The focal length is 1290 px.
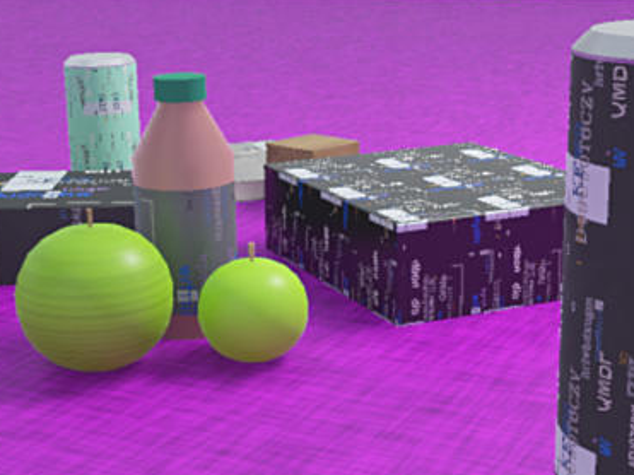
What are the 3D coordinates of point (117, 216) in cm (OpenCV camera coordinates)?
(-13.1, -1.4, 83.8)

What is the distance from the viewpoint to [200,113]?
725 mm

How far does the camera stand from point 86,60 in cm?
93.5

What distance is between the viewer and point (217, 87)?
1.750m

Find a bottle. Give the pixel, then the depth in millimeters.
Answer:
(185, 193), 716 millimeters

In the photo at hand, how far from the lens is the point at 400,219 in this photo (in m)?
0.749

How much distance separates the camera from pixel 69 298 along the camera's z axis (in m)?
0.649

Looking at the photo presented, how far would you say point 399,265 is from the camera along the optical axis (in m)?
0.744

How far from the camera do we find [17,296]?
0.670 meters

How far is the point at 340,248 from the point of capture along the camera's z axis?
81.3cm

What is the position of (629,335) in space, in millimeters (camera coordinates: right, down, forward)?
(66, 21, 275)
